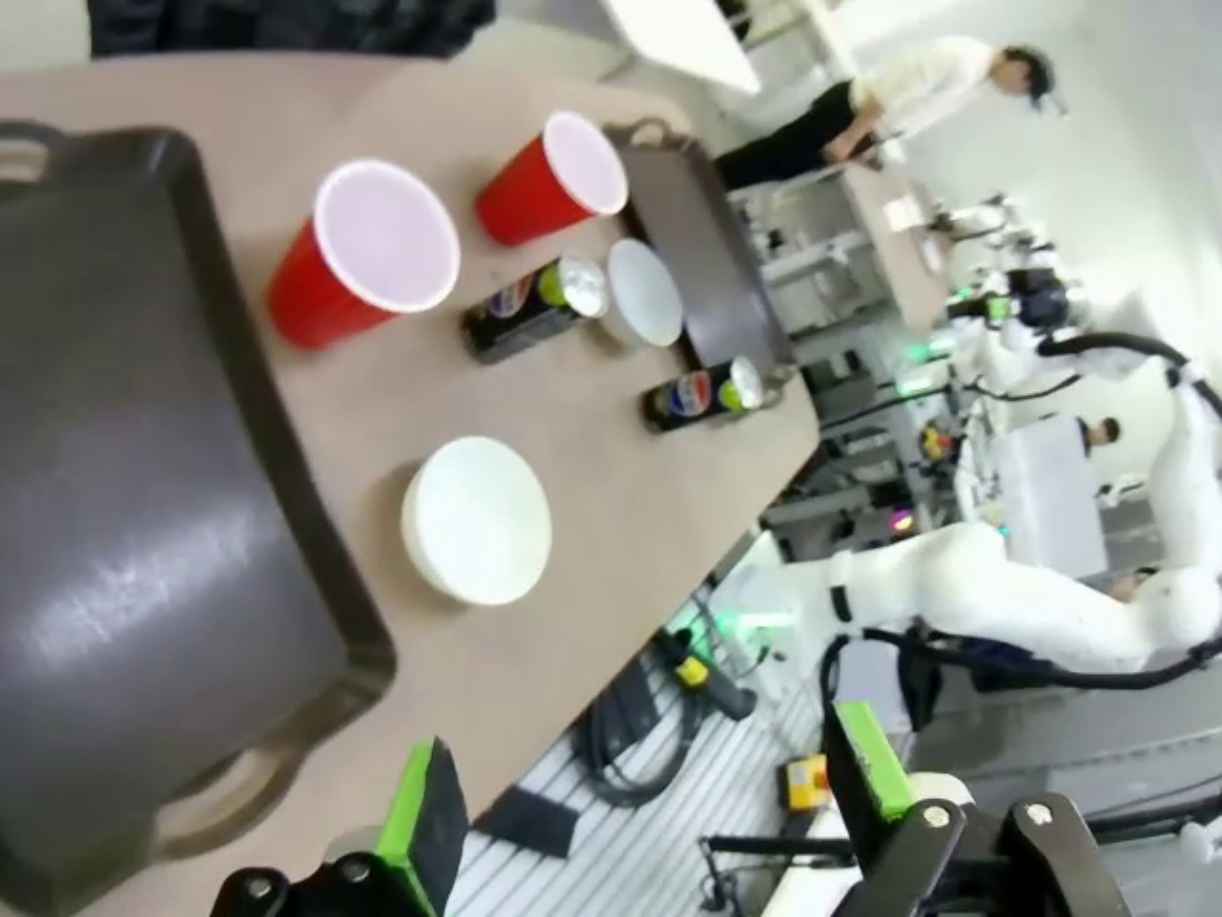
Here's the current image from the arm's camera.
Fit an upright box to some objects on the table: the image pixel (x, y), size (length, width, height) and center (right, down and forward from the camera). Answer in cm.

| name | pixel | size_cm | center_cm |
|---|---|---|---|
| red plastic cup | [377, 245] | [9.6, 9.5, 10.5] | [-16.7, -11.7, 40.1] |

